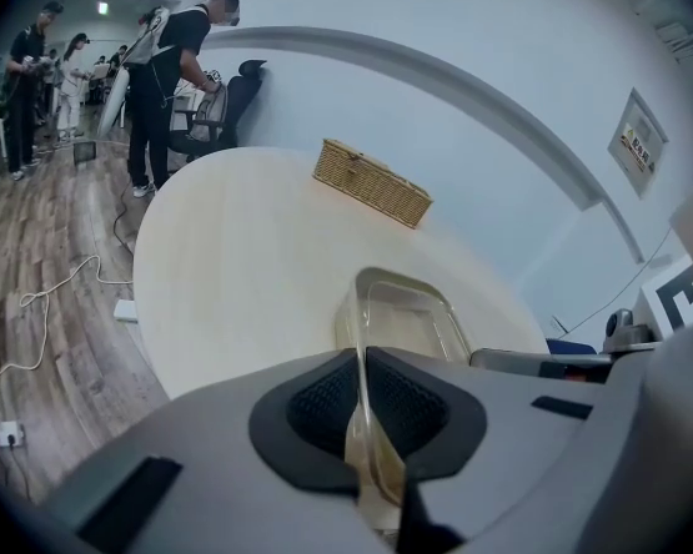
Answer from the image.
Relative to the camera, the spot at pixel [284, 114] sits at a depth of 43.5in.
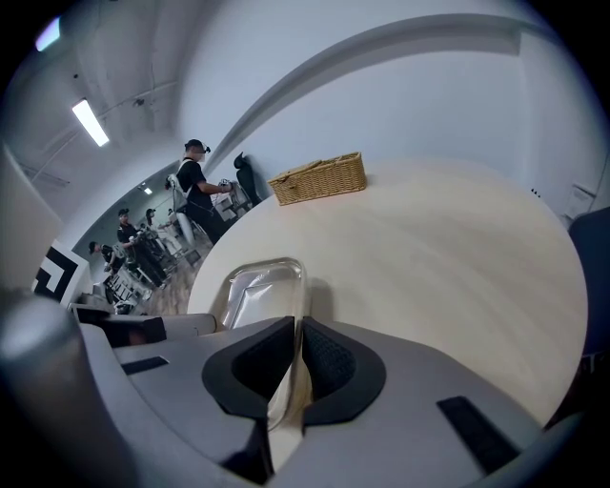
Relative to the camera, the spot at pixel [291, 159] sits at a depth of 51.8in.
